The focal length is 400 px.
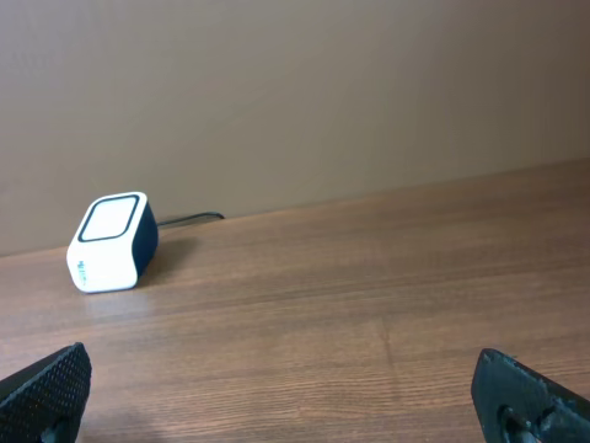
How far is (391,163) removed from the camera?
61.0 cm

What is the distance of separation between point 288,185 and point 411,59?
24.7 centimetres

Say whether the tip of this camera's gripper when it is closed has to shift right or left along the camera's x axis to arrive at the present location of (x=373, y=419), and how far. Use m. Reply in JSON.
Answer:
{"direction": "right", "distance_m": 0.058}

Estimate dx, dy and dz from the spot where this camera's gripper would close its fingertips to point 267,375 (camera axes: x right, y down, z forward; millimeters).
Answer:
(-20, 95, 239)

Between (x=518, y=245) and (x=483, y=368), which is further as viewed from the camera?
(x=518, y=245)

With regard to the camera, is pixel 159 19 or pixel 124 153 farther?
pixel 124 153

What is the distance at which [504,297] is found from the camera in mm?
372

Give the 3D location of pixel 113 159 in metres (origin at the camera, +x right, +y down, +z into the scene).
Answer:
(-0.278, -0.095, 0.599)

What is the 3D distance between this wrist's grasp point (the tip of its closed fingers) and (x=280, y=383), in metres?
0.250

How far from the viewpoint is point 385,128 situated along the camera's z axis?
585 mm

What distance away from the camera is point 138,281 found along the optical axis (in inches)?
20.33

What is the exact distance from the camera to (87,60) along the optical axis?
0.532 meters

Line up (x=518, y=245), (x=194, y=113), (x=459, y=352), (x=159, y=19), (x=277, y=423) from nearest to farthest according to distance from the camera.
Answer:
(x=277, y=423)
(x=459, y=352)
(x=518, y=245)
(x=159, y=19)
(x=194, y=113)

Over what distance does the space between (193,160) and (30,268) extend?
30.9 centimetres

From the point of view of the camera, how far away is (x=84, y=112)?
1.853ft

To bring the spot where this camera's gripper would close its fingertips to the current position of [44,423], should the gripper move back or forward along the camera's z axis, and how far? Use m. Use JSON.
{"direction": "back", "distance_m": 0.018}

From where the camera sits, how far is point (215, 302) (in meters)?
0.443

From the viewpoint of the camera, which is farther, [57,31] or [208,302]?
[57,31]

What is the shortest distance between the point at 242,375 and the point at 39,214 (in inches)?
19.77

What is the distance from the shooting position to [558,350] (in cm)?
30.8

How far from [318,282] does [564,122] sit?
1.460ft

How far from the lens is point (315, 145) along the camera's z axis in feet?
1.954

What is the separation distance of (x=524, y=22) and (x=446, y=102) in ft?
0.432

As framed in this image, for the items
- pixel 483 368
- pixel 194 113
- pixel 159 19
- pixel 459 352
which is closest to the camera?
pixel 483 368

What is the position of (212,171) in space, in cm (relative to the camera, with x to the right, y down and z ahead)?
(-12.8, -7.7, 61.1)

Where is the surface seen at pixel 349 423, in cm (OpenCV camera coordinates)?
(3.8, 14.3, 28.2)

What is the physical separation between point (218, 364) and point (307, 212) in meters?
0.307
